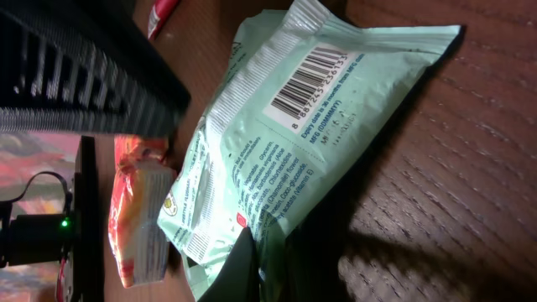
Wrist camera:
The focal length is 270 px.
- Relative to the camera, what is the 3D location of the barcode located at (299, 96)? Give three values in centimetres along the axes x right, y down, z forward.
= (0.9, -1.5, 7.6)
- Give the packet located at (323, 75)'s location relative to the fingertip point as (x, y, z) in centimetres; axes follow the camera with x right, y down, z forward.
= (1.6, -5.5, -2.1)
